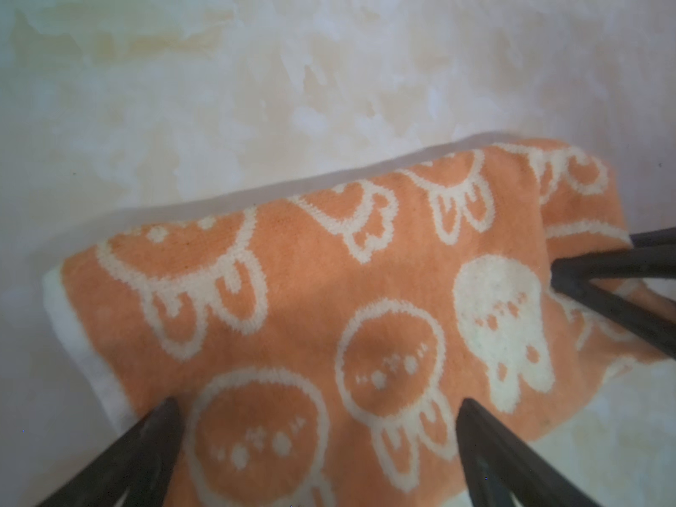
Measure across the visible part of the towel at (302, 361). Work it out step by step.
Actual size ~ 20.7 cm
Edge pixels: (105, 408), (570, 299)
Size in the image = sqrt((570 - 105)**2 + (408 - 299)**2) = 478 px
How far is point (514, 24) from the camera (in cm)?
19.0
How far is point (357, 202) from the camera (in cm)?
11.3
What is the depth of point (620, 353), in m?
0.145
